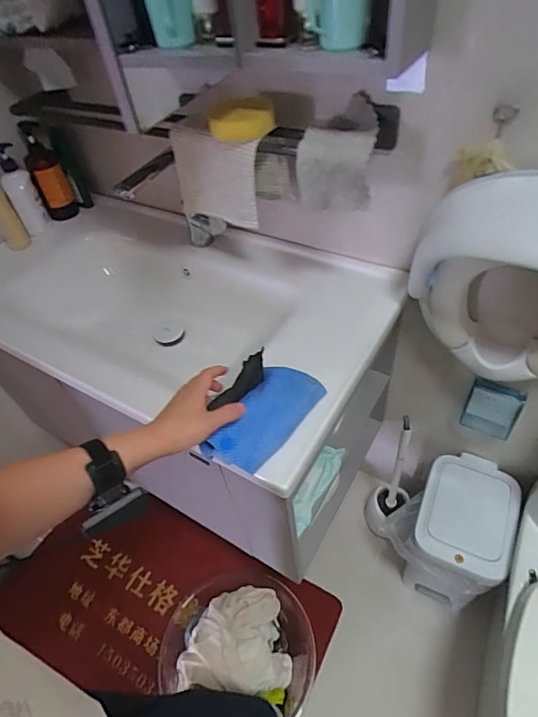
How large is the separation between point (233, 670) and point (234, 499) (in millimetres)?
348

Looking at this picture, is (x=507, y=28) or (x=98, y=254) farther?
(x=98, y=254)

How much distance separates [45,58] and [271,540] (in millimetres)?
983

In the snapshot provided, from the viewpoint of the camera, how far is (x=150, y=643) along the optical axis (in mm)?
1097

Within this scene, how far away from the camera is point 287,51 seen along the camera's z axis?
56.5 cm

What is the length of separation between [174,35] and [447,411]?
0.894 meters

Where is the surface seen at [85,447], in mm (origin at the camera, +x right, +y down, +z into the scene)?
(-192, 93, 458)

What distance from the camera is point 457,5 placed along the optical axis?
1.736 feet

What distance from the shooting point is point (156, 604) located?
3.768 ft

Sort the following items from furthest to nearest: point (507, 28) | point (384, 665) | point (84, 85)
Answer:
1. point (384, 665)
2. point (84, 85)
3. point (507, 28)

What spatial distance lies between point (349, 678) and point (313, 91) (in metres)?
1.269

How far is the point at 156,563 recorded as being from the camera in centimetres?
120.3

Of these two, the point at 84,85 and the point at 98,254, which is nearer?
the point at 84,85

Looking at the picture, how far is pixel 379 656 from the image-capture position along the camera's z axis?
1095mm

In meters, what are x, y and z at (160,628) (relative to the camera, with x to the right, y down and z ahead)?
(-0.273, 0.682, 1.106)

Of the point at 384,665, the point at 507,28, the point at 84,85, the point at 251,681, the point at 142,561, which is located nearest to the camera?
the point at 507,28

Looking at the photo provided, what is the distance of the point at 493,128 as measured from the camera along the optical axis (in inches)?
22.51

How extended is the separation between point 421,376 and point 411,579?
515 mm

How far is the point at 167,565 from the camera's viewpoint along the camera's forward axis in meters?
1.193

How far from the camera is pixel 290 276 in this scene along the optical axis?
2.801 feet

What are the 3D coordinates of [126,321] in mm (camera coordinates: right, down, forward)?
(-315, -82, 964)

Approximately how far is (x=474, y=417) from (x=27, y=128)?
1087mm
